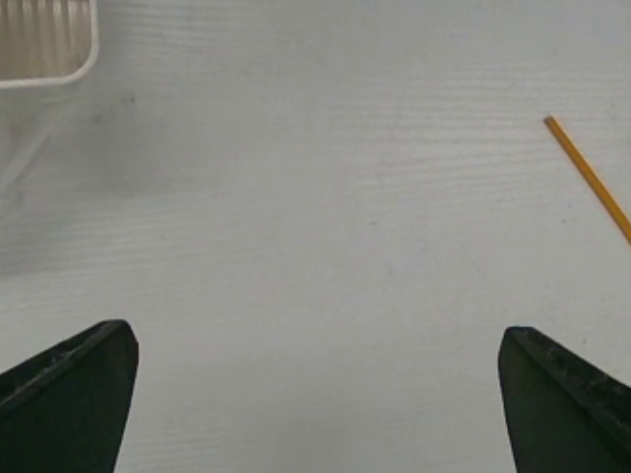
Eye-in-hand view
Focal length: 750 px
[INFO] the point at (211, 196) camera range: 34.8 cm
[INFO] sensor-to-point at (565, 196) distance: 38.8 cm
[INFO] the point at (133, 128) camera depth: 33.9 cm
